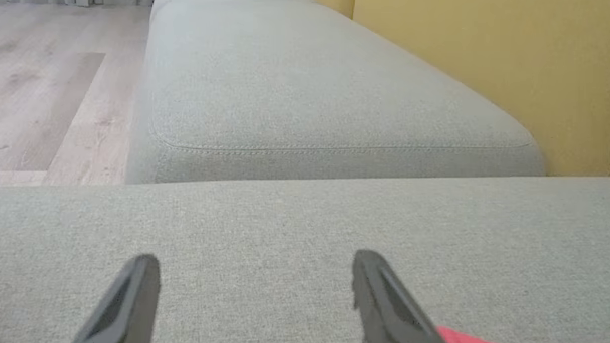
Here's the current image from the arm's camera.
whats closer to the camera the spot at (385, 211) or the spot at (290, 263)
The spot at (385, 211) and the spot at (290, 263) differ in depth, and the closer of them is the spot at (290, 263).
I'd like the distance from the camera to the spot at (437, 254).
The z-distance from the camera to the spot at (437, 254) is 0.34 meters.
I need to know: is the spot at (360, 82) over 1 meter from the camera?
no
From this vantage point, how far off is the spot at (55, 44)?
The distance between the camera and the spot at (55, 44) comes out to 2.32 meters.
